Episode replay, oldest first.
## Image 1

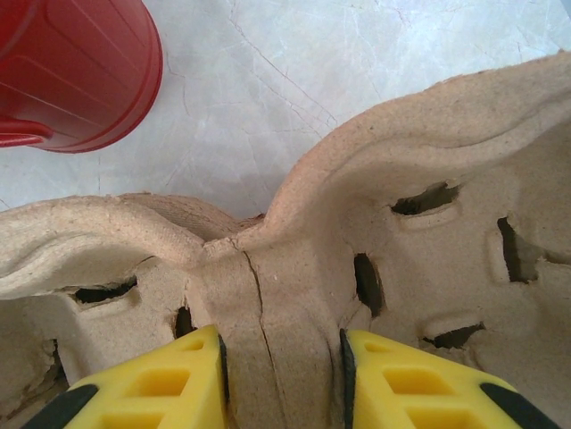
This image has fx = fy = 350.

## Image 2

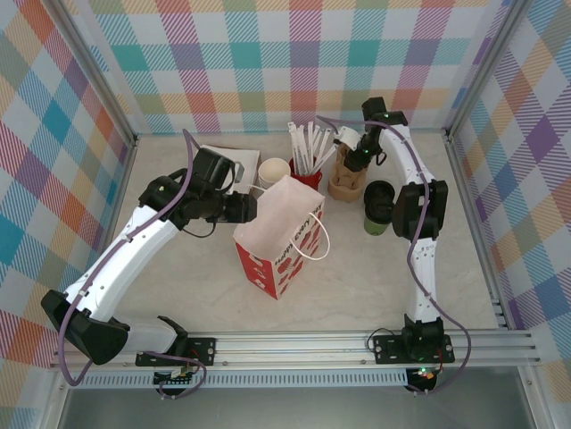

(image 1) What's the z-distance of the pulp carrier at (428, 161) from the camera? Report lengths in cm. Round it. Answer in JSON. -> {"answer_cm": 8}
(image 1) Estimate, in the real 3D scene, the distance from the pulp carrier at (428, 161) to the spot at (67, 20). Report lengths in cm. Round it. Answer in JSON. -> {"answer_cm": 10}
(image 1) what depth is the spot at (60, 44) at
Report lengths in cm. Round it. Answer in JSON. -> {"answer_cm": 10}
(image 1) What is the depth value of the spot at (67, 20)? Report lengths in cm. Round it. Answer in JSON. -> {"answer_cm": 9}
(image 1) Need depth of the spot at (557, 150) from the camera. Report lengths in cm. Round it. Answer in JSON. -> {"answer_cm": 9}
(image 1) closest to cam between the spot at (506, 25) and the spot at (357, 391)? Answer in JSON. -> {"answer": "spot at (357, 391)"}
